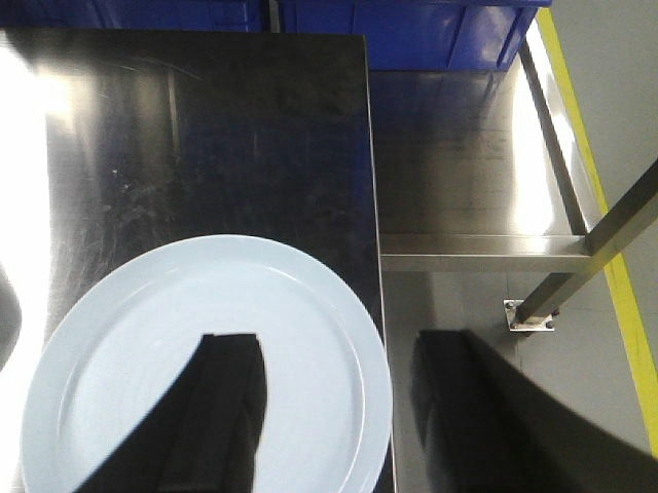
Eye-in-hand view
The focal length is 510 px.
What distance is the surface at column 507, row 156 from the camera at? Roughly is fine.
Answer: 935 millimetres.
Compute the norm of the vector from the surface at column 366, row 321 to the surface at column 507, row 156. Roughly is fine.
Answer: 740 millimetres.
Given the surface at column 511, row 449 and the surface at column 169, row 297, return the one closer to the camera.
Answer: The surface at column 511, row 449.
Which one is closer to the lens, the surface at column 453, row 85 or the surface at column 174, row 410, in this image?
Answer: The surface at column 174, row 410.
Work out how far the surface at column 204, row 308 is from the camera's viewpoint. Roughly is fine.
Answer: 304 millimetres.
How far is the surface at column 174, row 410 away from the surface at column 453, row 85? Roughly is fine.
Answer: 1051 millimetres.
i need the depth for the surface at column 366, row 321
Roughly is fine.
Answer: 287 millimetres.
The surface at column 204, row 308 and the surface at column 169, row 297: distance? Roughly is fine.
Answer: 22 millimetres.
